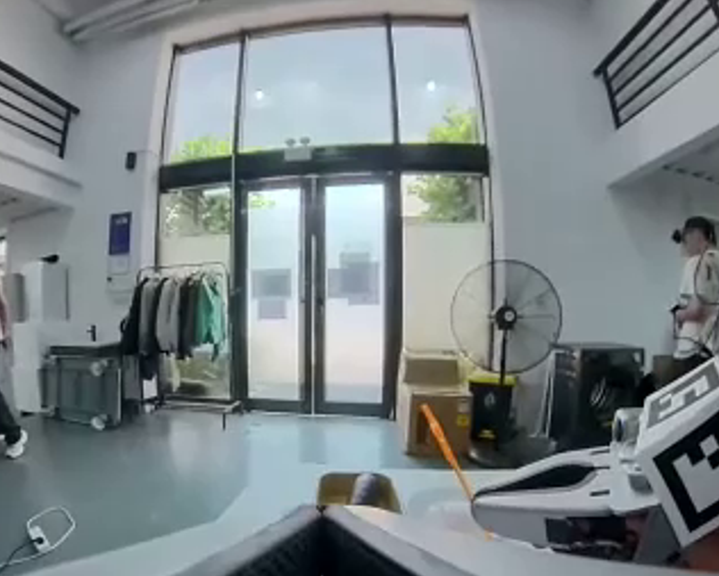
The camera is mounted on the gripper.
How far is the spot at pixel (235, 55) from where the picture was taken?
380 cm
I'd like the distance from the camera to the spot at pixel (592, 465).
21 cm
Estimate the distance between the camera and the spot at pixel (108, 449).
211 cm
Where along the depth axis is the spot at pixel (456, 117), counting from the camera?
365 cm
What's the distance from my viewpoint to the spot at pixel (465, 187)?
364 cm
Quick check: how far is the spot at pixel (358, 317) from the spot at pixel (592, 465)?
336 cm
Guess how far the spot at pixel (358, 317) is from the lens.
356 cm
